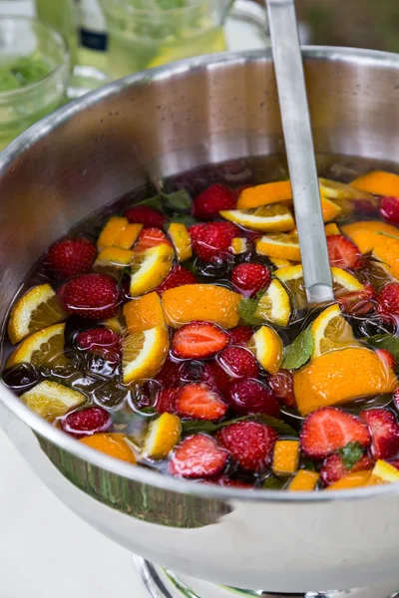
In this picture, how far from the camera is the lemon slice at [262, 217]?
Maybe 809 mm.
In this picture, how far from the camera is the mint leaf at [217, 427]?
Maybe 669 mm.
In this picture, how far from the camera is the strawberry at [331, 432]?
Maybe 655 mm.
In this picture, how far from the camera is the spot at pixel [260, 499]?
Maybe 540 mm.
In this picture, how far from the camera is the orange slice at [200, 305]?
Maybe 737 mm.
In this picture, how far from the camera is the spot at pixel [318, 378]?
Maybe 687 mm.
